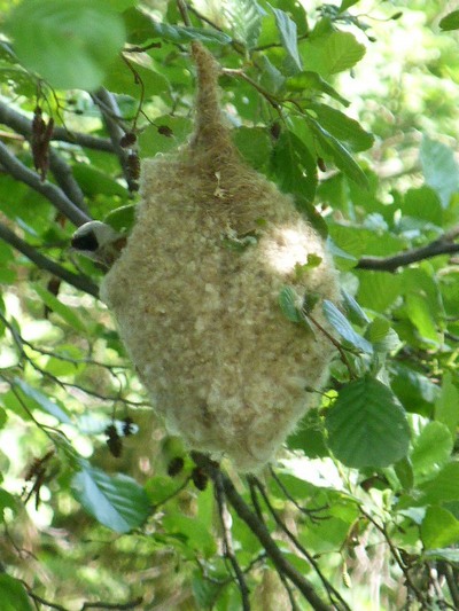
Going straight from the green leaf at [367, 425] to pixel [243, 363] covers 7.1 centimetres.
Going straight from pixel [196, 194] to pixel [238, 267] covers 5.7 centimetres.
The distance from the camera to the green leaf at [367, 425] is 68.1 centimetres.
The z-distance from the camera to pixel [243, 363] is 67.6 centimetres.
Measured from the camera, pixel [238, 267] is 69.5 centimetres away.
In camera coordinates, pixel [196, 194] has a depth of 72.8 centimetres.
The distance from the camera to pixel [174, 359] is 68.8 centimetres.
